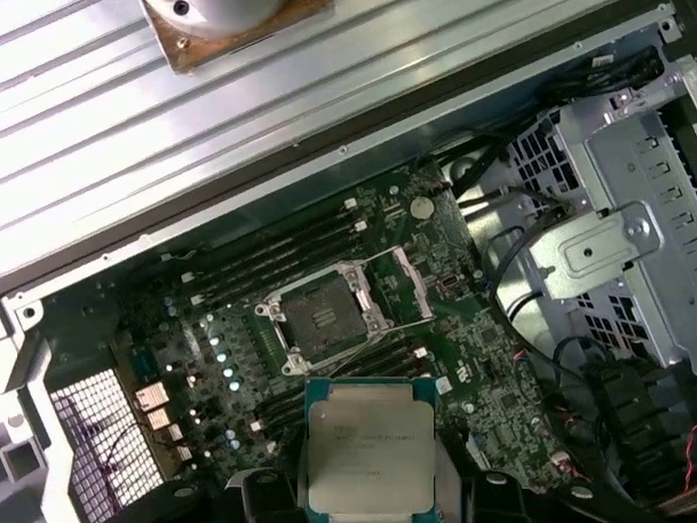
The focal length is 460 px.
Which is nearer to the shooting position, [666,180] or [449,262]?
[666,180]

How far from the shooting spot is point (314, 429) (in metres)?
0.15

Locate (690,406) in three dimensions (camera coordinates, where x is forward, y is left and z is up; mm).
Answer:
(305, -232, -99)

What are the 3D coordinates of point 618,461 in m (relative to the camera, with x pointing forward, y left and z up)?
(0.366, -0.221, -0.164)

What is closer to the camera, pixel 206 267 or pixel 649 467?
pixel 649 467

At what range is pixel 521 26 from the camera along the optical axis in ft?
1.36

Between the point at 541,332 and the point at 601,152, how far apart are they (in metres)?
0.17

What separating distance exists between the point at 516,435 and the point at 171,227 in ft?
1.07

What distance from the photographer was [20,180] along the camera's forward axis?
0.41m

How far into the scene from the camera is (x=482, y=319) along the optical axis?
0.39 metres

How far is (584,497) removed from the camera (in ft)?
0.34

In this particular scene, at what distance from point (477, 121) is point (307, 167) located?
0.18m

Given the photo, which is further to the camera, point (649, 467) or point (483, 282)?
point (483, 282)

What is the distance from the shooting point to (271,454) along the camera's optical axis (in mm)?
380

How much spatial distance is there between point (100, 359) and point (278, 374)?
0.14 m

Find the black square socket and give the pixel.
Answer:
(325, 318)

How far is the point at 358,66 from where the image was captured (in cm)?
41.4

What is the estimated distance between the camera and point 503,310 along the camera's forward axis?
1.262 ft

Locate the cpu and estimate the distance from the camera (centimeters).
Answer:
[369,450], 15.2 centimeters
